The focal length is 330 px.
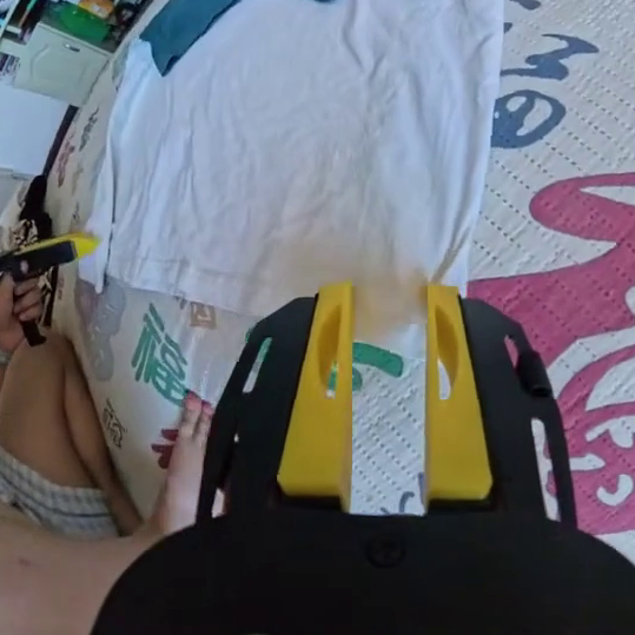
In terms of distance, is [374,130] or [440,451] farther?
[374,130]

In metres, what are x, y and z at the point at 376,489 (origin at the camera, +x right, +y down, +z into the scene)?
(0.030, 0.100, 0.177)

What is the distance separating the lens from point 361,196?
6.85 inches

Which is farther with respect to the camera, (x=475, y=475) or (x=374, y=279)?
(x=374, y=279)

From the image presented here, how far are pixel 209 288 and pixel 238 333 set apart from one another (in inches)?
1.81

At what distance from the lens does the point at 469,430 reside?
0.065 meters

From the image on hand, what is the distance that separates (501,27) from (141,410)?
0.451m

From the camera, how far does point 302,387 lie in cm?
8.2

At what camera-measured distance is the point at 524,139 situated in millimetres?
124

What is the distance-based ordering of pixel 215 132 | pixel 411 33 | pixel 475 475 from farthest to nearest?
pixel 215 132 > pixel 411 33 > pixel 475 475

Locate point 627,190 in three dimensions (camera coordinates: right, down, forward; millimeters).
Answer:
(137, -58, 98)

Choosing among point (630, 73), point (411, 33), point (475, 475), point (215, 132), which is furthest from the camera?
point (215, 132)

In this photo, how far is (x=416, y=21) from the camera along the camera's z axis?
15.1 centimetres

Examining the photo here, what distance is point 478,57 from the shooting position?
13.0cm

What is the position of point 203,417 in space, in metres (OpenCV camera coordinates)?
(-0.104, 0.088, 0.286)

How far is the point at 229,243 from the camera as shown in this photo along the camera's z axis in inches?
9.25

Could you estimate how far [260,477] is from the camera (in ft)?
0.215

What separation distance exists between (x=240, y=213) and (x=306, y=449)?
0.637ft

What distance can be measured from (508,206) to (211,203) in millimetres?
210

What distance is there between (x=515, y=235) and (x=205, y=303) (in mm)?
215

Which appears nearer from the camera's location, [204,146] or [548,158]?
[548,158]

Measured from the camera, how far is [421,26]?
149 millimetres

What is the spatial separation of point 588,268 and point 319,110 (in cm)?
18.2
